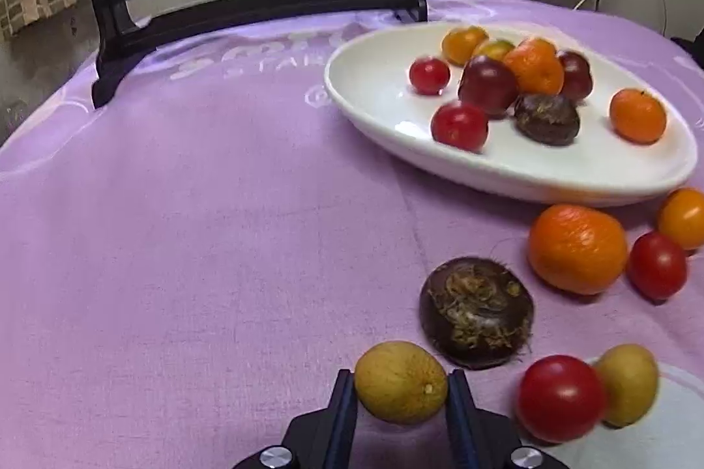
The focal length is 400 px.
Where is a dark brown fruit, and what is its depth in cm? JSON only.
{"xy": [476, 309], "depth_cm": 13.5}
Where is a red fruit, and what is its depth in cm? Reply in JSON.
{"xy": [457, 124], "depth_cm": 19.1}
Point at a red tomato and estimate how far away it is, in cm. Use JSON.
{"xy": [562, 400], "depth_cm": 11.1}
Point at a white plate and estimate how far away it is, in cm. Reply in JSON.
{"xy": [602, 168], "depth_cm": 21.7}
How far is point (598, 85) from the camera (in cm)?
28.4
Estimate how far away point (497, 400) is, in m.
0.135
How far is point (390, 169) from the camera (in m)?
0.210
